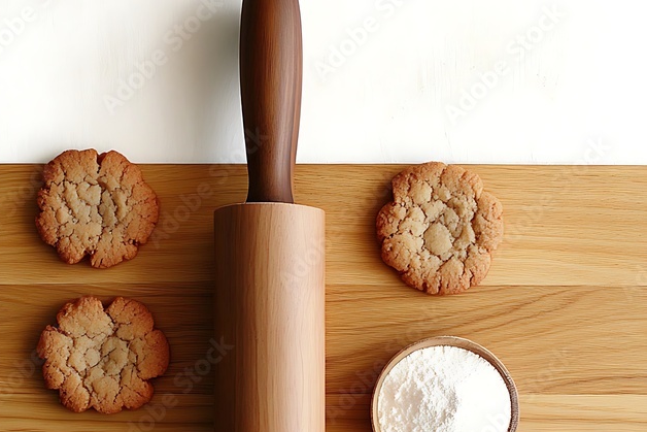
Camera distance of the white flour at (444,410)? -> ~63.8 centimetres
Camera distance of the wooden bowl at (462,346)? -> ~65.4 centimetres
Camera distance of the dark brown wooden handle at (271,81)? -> ~63.7 centimetres
